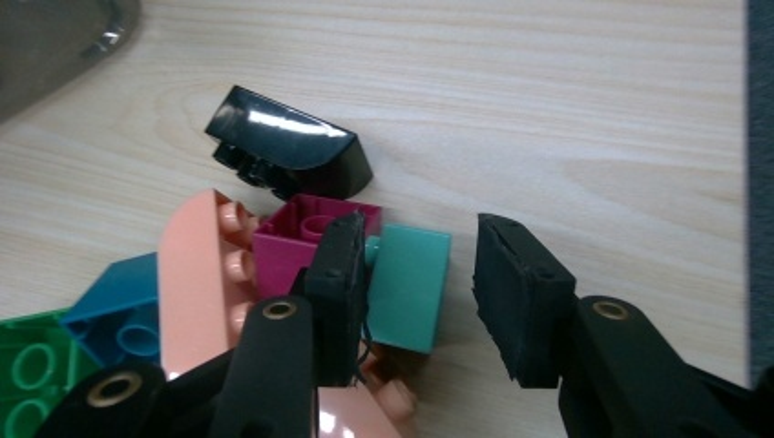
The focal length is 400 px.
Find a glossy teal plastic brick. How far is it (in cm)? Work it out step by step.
Pixel: (407, 285)
Edges: (395, 346), (417, 228)
Apparent size = √((417 − 395)² + (346 − 228)²) = 120 px
True size ≈ 2.7 cm
Distance from the camera = focal length × true size ÷ apparent size = 400 × 2.7 ÷ 120 = 9.0 cm
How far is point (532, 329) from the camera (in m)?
0.072
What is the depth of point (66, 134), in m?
0.175
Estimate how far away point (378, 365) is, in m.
0.106
